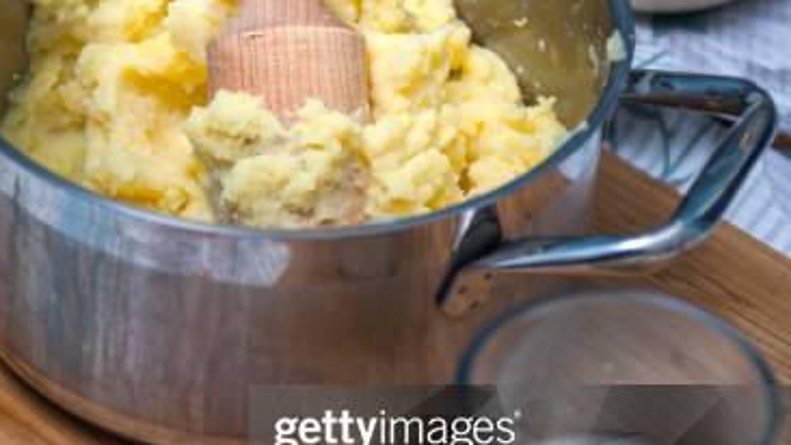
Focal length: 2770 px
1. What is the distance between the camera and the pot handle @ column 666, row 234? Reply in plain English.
The depth of the pot handle @ column 666, row 234 is 0.694 meters.
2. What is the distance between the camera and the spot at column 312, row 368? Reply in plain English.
The depth of the spot at column 312, row 368 is 0.704 meters.
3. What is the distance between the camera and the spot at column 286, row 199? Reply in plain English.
The depth of the spot at column 286, row 199 is 0.731 meters.
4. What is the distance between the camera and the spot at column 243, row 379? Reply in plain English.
The depth of the spot at column 243, row 379 is 0.704 meters.
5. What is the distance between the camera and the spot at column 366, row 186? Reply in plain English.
The depth of the spot at column 366, row 186 is 0.752 meters.
